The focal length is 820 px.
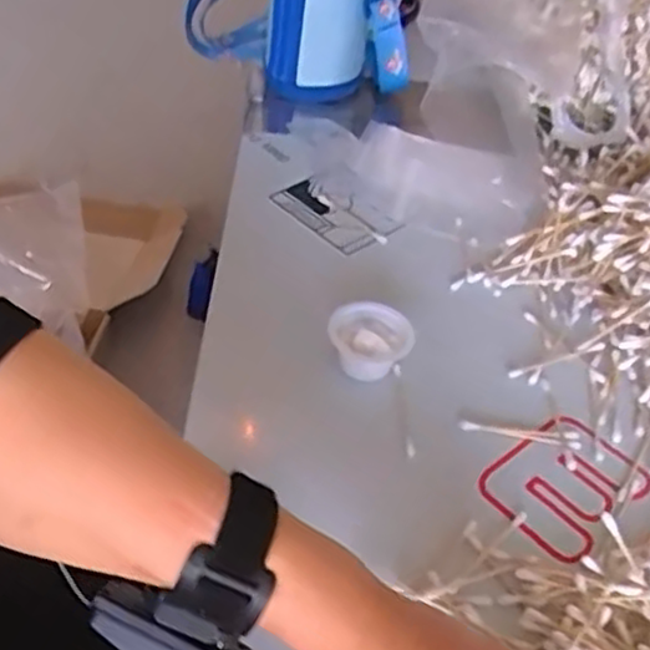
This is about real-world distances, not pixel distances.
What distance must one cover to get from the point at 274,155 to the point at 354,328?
23.9 centimetres

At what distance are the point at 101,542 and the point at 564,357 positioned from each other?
0.362 meters

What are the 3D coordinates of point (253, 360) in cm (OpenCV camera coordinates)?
(-5.3, 2.6, 59.5)

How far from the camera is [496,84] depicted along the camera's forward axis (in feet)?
2.428

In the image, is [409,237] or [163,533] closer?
[163,533]

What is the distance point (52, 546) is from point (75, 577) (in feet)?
0.166

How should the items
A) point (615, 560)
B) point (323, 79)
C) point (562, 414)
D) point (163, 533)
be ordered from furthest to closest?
point (323, 79) > point (562, 414) > point (615, 560) > point (163, 533)

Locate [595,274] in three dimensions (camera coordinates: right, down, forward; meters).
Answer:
(0.191, -0.036, 0.611)

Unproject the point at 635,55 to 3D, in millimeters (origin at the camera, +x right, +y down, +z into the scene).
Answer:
(240, -211, 676)

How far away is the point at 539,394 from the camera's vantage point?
1.795ft

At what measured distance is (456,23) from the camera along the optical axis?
0.665 m

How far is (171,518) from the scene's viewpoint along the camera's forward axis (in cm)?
30.2

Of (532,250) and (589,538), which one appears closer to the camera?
(589,538)

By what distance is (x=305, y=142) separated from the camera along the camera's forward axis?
2.394 ft

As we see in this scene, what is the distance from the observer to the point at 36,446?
0.284 metres

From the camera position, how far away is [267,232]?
2.118 feet

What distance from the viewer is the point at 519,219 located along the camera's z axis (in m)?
0.653

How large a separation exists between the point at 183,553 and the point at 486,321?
1.120 feet

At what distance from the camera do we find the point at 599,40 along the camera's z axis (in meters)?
0.682

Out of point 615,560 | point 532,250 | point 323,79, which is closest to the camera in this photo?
point 615,560

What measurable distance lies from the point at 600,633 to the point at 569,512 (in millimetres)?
81

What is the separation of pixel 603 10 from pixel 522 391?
1.037 feet
